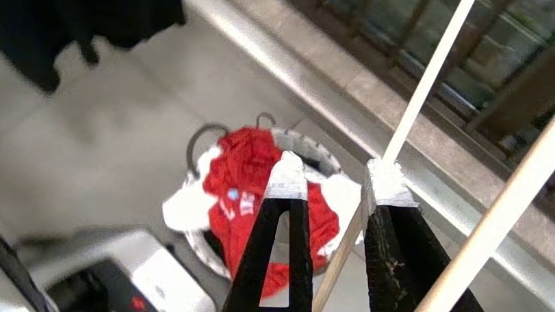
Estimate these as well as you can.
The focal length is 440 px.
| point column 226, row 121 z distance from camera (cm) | 138.4 |
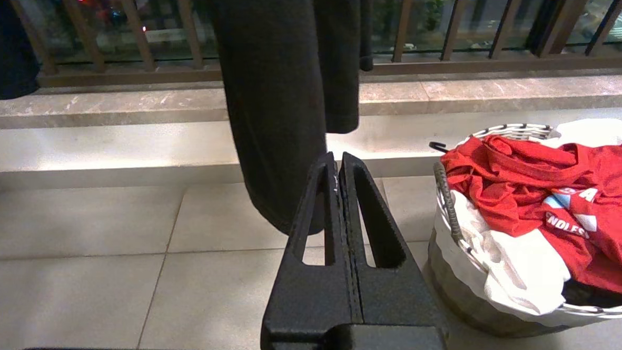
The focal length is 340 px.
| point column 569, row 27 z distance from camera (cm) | 87.3 |
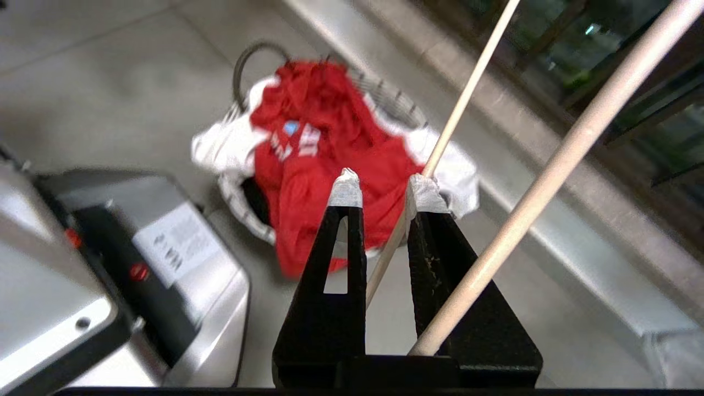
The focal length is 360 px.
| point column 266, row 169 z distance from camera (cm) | 55.0 |
